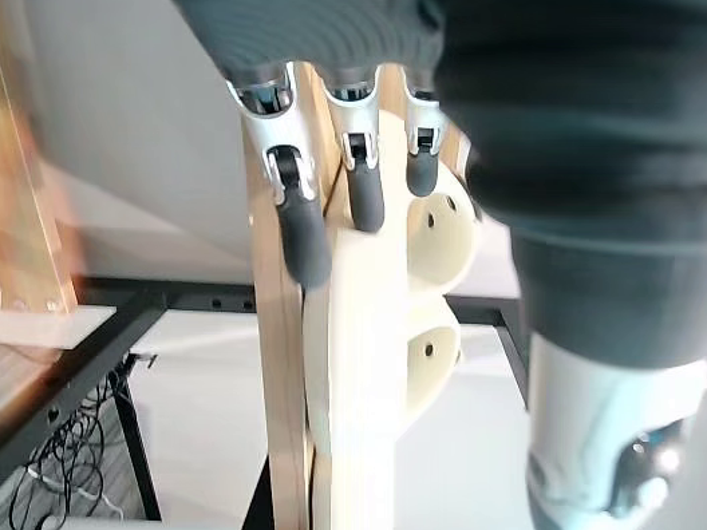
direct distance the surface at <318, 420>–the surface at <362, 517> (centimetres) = 4.3
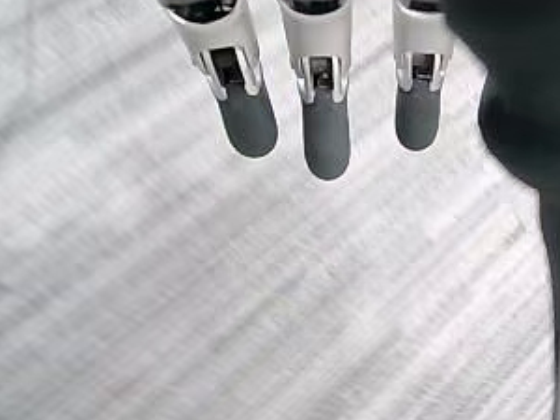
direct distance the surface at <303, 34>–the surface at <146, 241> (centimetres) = 42.6
